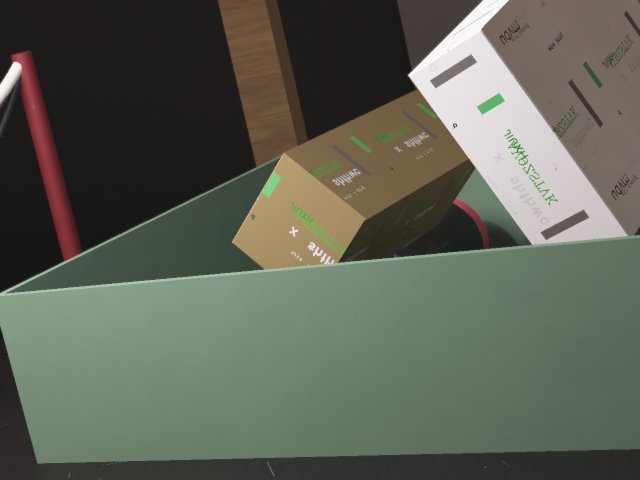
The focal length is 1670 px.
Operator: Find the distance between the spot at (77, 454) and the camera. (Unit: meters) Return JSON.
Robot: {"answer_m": 1.120}
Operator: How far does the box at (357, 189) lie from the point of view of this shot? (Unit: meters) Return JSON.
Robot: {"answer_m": 1.031}
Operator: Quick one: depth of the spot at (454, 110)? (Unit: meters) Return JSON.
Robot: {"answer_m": 1.016}
